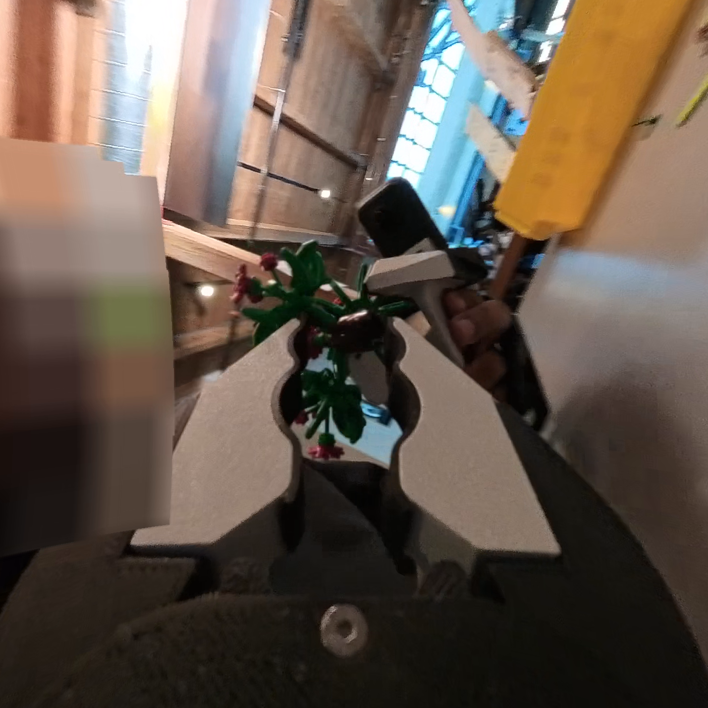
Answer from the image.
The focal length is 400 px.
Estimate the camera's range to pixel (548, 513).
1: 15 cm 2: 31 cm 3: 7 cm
3

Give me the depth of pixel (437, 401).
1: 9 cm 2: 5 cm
1

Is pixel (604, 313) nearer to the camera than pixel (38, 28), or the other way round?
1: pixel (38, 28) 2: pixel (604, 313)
2

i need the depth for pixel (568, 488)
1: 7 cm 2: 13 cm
1

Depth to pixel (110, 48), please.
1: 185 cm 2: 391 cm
1

